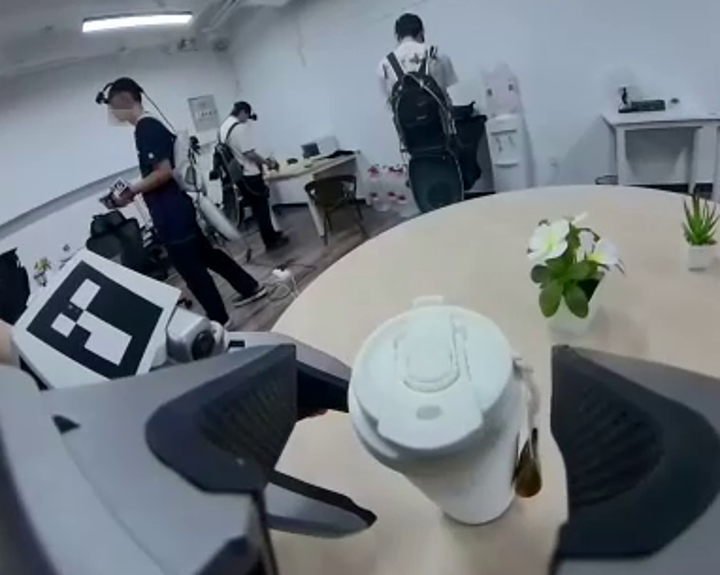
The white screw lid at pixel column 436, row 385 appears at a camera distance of 115 mm.
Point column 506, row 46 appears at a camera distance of 1590 mm.
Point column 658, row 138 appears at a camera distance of 1266 mm.
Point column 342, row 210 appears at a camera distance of 3276 mm.
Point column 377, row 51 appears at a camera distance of 2269 mm.
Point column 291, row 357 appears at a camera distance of 92 mm.
